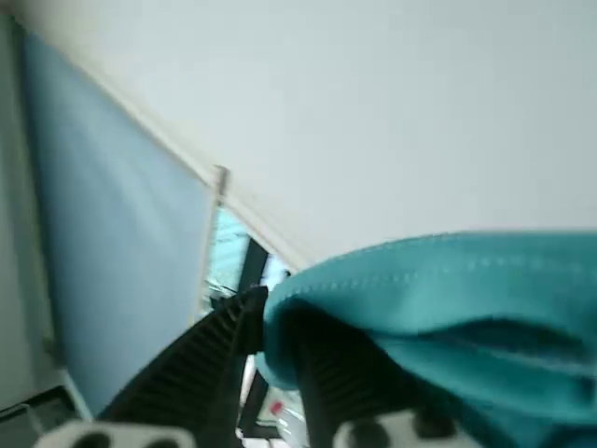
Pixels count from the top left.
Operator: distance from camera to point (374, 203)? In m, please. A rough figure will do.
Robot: 0.62
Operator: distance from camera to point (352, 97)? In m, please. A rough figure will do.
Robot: 0.60
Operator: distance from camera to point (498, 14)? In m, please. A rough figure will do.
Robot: 0.45
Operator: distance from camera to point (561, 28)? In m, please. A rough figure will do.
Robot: 0.41
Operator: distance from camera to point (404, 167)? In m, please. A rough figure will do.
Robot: 0.57
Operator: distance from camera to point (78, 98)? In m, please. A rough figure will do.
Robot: 1.12
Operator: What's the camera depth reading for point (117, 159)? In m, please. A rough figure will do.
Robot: 1.08
